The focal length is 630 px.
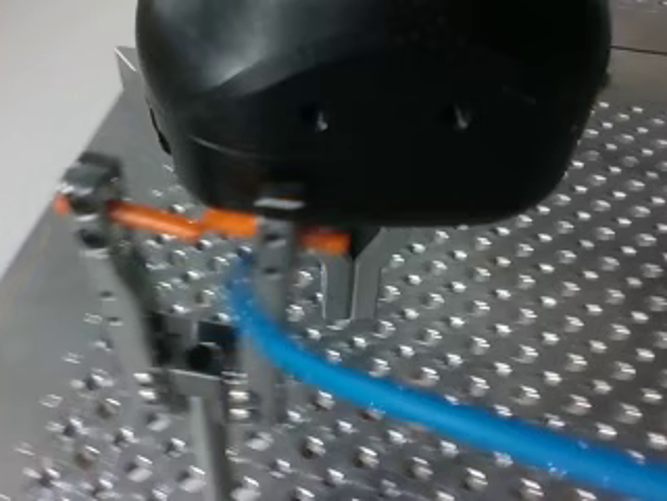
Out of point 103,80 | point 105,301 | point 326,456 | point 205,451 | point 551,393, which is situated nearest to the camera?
point 105,301

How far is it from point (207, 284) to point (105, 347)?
52 mm

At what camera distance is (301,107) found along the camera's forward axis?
3.15 inches

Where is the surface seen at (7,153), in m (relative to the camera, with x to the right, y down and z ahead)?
(-0.179, -0.053, 0.342)

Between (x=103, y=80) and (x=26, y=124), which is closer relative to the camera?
(x=26, y=124)

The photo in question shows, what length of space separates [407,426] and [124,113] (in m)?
0.238

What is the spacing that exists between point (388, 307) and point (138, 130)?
177 mm

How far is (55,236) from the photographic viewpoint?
297mm

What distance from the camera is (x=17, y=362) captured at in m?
0.251

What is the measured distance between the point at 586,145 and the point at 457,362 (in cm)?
17.0

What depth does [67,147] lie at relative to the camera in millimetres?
351

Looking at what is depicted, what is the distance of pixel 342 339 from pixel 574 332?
0.101 metres

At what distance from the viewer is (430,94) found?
0.080m

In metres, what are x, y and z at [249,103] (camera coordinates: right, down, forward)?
(-0.011, -0.018, 0.079)

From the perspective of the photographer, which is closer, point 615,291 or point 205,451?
point 205,451

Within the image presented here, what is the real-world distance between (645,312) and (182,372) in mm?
242

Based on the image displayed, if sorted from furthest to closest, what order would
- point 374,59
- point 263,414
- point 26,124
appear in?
point 26,124
point 263,414
point 374,59

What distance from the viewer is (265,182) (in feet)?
0.289

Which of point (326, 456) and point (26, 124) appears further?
point (26, 124)

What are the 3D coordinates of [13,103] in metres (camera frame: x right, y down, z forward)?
(-0.192, -0.088, 0.374)

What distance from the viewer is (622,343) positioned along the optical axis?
280 mm

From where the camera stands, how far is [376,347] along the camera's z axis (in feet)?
0.881

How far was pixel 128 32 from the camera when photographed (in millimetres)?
452
